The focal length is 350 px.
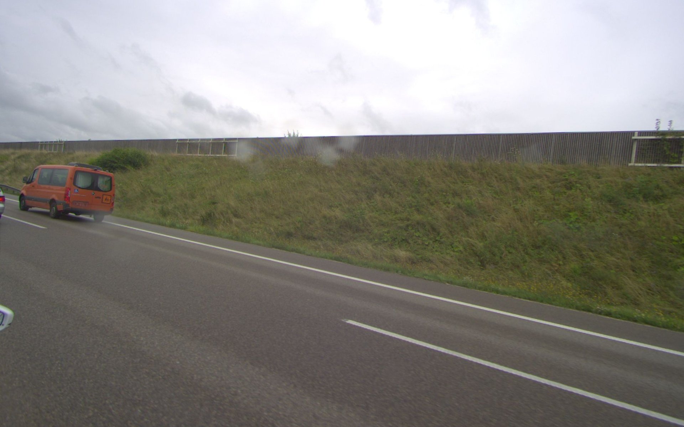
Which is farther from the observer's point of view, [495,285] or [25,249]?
[495,285]

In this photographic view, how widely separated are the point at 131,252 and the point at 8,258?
276cm

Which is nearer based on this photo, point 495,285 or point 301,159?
point 495,285

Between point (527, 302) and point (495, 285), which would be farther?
point (495, 285)

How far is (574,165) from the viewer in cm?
1994

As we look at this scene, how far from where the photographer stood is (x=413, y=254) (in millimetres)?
16300

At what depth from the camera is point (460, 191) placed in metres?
20.1

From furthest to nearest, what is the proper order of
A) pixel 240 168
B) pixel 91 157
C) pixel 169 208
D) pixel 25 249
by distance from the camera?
pixel 91 157 > pixel 240 168 > pixel 169 208 > pixel 25 249

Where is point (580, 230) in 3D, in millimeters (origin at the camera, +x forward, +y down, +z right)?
(15746, 300, 10604)

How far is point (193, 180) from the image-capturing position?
32203mm

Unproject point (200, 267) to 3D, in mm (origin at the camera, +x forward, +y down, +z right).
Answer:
(8514, 1035, -3474)

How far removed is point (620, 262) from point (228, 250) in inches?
582

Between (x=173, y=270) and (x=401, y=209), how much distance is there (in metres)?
14.2

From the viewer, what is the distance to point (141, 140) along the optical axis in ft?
151

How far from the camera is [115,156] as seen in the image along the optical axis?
128ft

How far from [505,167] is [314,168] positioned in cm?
1378

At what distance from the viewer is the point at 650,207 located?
15.4 meters

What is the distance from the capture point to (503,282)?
12148 mm

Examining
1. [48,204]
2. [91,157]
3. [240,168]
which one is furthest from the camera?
[91,157]

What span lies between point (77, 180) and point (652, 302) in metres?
22.0

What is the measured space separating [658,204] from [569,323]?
12952 millimetres

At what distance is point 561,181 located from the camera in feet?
61.6

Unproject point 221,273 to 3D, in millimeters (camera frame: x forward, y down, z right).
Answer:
(8063, 1110, -2814)
